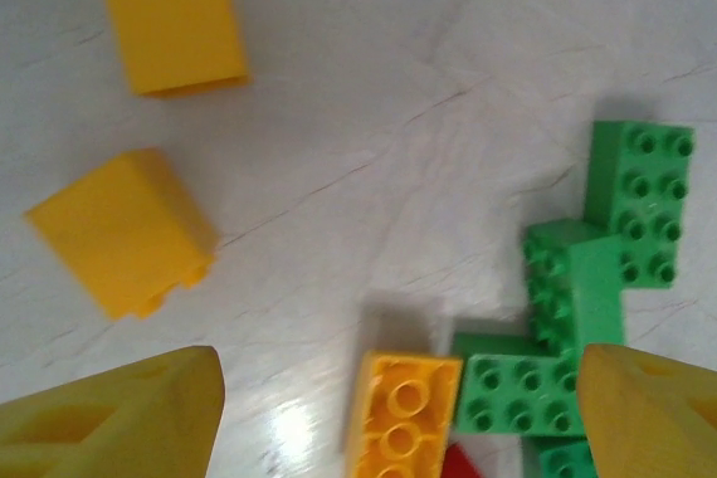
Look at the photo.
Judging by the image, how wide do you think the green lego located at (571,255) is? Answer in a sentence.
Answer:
It measures about 0.033 m.
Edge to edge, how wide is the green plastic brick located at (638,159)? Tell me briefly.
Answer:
roughly 0.035 m
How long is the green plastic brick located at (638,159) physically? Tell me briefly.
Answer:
0.061 m end to end.
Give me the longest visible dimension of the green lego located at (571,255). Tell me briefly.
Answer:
Around 0.052 m, longest side.
